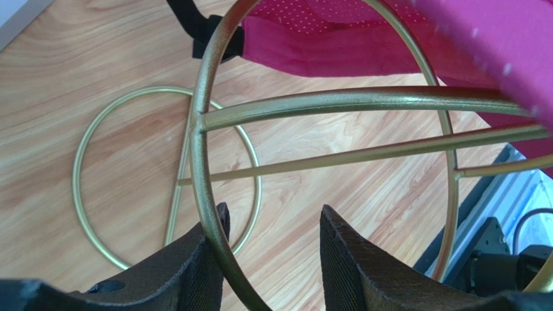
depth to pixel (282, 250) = 34 cm
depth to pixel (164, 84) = 30 cm
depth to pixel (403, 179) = 45 cm
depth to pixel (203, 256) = 10 cm
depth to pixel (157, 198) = 28 cm
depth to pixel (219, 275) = 11 cm
